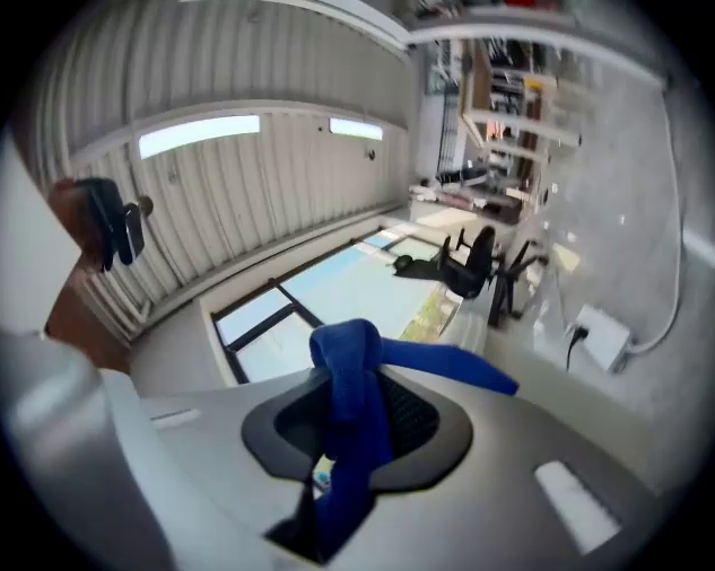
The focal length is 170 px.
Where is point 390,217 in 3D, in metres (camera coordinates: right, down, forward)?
(0.700, -1.467, 3.467)

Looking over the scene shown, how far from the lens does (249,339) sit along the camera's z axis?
1566mm

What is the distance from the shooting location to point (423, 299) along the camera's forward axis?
200.5 cm

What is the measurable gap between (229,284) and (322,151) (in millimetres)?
2333

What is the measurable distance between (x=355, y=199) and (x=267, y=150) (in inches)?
74.05

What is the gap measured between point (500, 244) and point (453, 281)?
1.72 meters

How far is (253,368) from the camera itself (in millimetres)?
1357

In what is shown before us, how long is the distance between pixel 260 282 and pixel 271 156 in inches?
66.42

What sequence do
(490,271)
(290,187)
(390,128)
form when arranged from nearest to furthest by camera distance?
(490,271), (290,187), (390,128)

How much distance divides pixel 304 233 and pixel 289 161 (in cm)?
105.7

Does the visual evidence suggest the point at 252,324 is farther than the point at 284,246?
No

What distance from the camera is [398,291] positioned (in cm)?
214.6

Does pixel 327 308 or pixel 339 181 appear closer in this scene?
pixel 327 308

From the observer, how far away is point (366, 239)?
131.81 inches

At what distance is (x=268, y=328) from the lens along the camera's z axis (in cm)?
170.6

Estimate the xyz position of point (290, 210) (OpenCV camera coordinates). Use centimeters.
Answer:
(-99.2, -111.1, 232.0)

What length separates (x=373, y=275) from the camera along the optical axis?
2.44 meters

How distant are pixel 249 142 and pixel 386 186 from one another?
10.165 ft

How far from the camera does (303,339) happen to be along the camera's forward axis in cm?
161.6

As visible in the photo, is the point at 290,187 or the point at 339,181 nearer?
the point at 290,187

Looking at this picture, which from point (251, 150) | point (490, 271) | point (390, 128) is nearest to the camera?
point (490, 271)

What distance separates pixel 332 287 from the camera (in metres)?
2.27

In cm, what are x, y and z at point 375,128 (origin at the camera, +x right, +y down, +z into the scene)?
(28.6, -260.1, 219.8)
